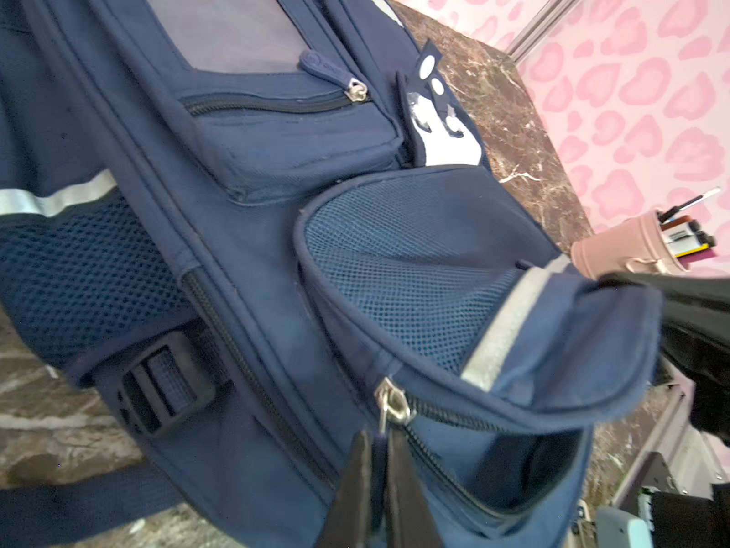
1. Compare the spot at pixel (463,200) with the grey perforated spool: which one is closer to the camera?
I can't answer that: there isn't a grey perforated spool in the photo.
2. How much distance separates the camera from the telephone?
I can't spot any telephone.
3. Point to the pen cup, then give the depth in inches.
(622,251), 17.3in
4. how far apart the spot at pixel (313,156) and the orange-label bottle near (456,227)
I can't answer that: there isn't an orange-label bottle in the photo.
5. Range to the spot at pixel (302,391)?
4.3in
